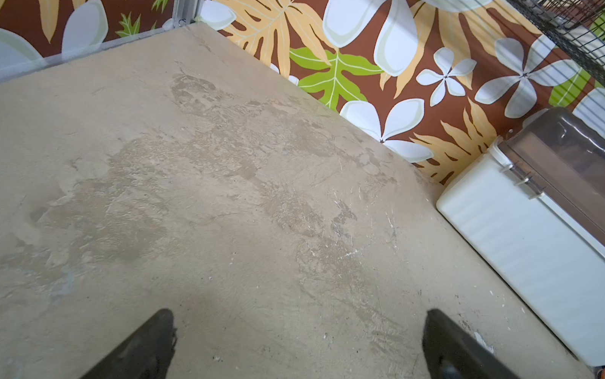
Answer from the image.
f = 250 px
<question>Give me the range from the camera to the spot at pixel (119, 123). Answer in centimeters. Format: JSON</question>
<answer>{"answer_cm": 24.9}</answer>
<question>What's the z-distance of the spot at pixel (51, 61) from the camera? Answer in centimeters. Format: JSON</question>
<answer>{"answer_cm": 31.1}</answer>
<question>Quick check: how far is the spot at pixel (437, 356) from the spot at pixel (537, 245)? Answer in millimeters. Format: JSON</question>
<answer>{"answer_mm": 432}</answer>
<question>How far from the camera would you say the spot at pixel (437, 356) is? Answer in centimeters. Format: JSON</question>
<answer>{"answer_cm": 8.9}</answer>
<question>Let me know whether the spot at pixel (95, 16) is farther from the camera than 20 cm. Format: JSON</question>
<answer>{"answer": true}</answer>
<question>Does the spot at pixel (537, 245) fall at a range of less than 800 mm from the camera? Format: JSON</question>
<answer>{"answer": true}</answer>
